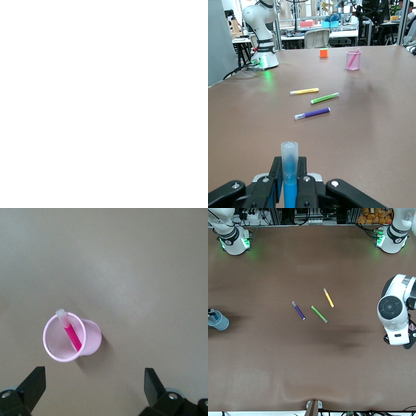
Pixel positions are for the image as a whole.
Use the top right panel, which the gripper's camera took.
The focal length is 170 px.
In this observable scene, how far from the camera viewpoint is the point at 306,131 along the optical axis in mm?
522

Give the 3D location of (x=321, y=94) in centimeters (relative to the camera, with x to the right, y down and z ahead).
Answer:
(4.0, -4.3, 75.2)

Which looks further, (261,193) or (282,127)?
(282,127)

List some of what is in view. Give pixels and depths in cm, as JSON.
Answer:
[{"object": "pink cup", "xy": [353, 60], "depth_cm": 99.0}]

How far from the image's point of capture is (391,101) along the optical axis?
2.159 feet

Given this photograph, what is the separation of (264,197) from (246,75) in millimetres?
1102

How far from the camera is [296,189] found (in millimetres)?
143

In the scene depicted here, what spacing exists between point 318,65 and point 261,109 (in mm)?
620

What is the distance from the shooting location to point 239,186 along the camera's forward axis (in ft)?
0.343

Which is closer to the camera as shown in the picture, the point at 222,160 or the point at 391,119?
the point at 222,160

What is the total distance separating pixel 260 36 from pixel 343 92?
2.355 feet

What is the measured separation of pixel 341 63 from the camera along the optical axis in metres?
1.170

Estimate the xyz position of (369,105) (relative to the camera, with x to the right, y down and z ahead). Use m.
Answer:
(0.211, 0.007, 0.638)

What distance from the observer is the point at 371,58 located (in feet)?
4.079

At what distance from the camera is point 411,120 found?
0.541 m

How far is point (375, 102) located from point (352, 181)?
1.258ft

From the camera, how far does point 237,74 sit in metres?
1.111

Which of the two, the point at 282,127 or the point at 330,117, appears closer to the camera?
the point at 282,127
